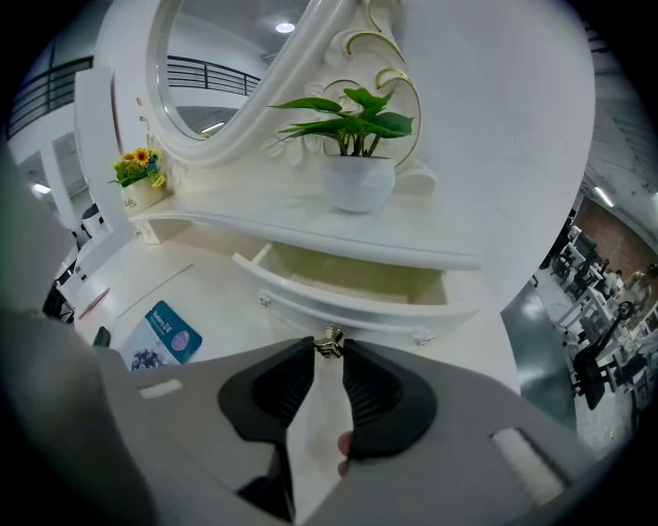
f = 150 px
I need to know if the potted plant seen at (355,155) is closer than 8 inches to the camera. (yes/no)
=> Yes.
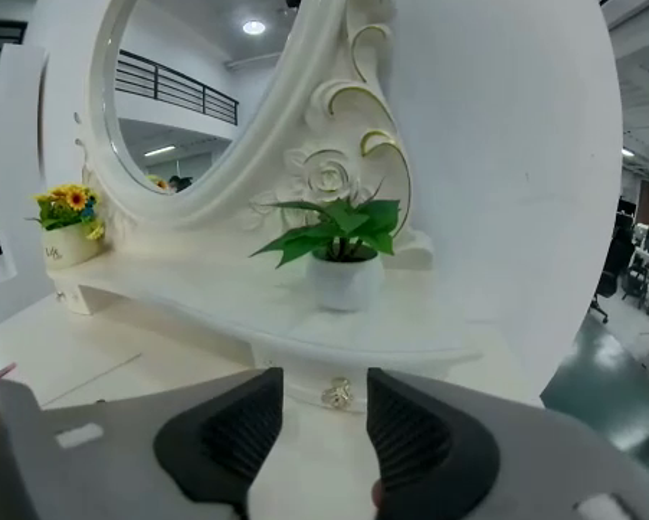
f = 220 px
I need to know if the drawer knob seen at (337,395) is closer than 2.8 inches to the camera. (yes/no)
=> No.
